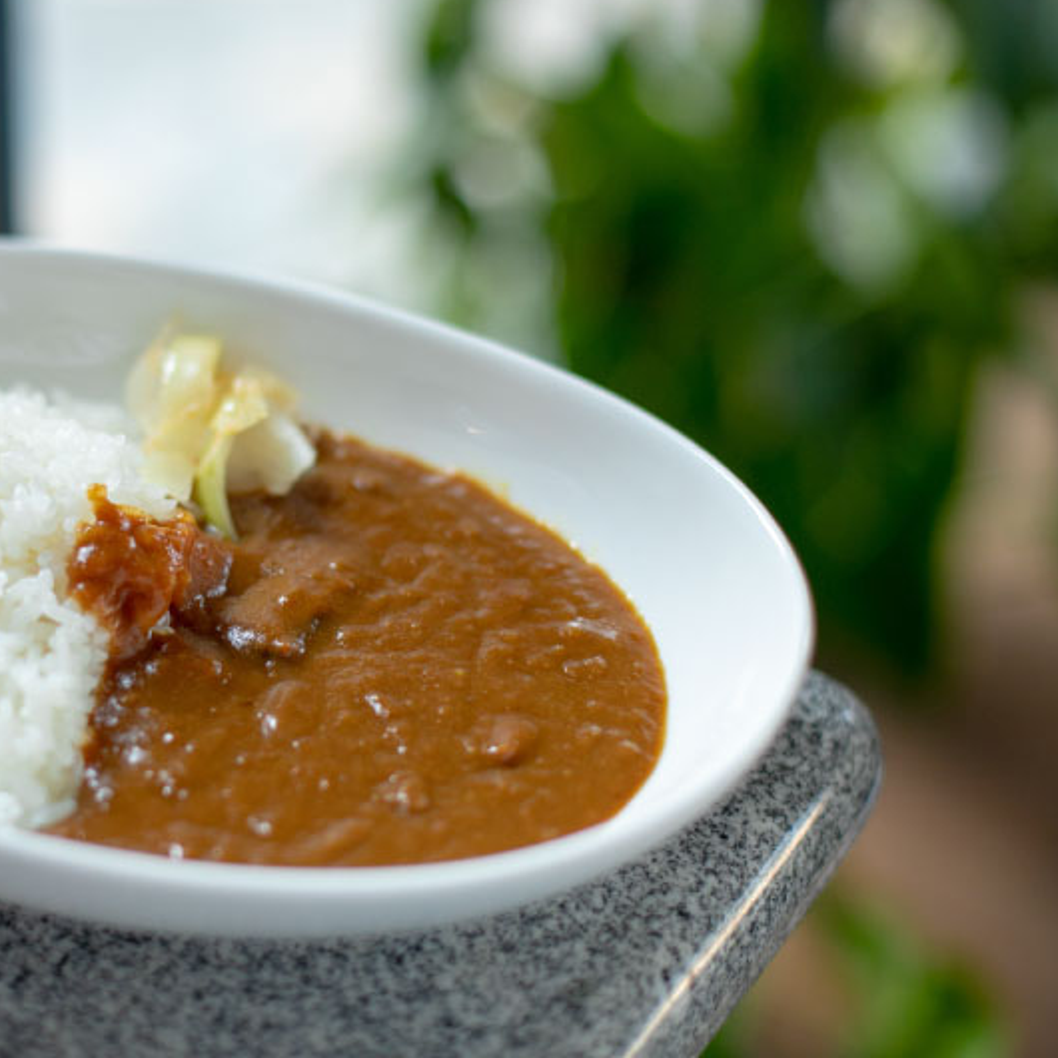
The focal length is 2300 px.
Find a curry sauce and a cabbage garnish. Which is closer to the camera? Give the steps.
Curry sauce: at (360, 675), depth: about 42.6 cm
Cabbage garnish: at (214, 426), depth: about 48.4 cm
Depths: 42.6 < 48.4
Answer: curry sauce
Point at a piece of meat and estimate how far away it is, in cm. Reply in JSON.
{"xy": [284, 597], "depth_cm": 44.0}
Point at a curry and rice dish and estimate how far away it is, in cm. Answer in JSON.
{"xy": [164, 625], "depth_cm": 43.7}
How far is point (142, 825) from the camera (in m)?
0.395
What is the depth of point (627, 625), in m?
0.449
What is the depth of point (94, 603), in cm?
43.4
